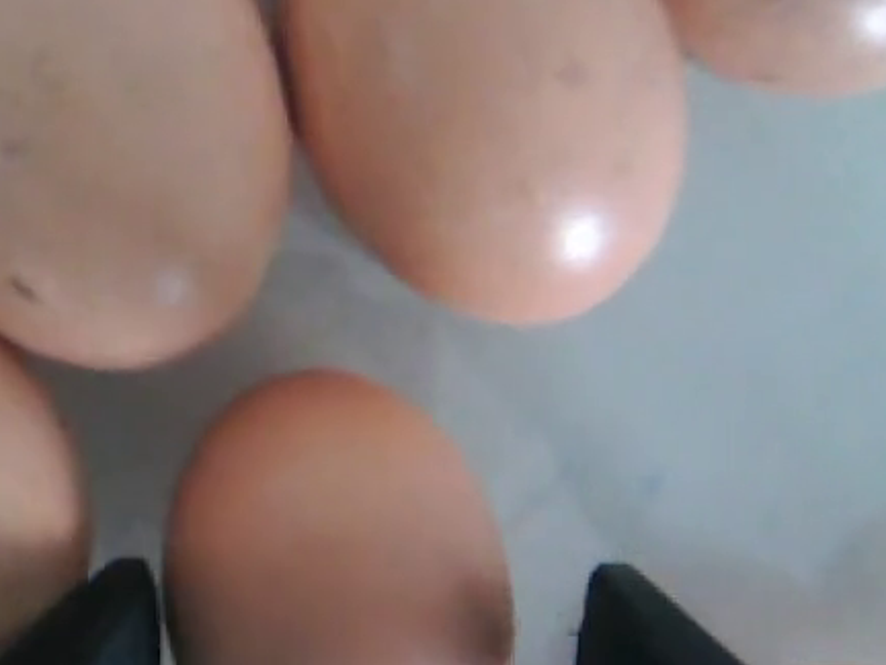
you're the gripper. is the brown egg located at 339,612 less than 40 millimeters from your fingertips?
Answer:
Yes
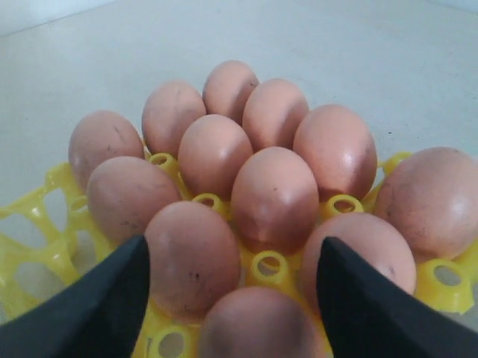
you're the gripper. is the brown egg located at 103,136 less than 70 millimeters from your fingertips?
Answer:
No
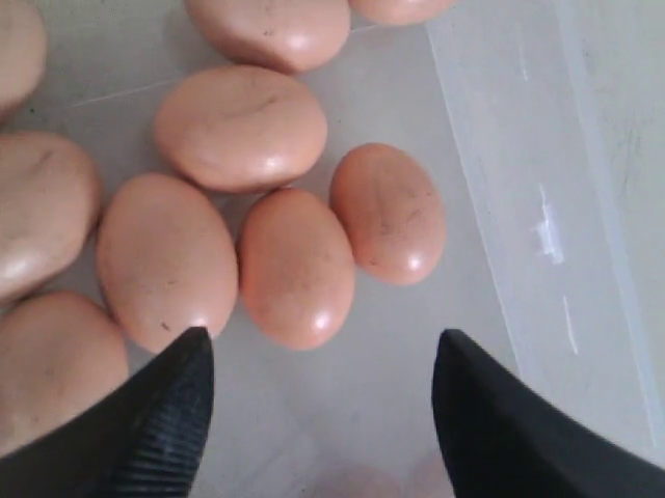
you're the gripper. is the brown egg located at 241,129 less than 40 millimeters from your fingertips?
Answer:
No
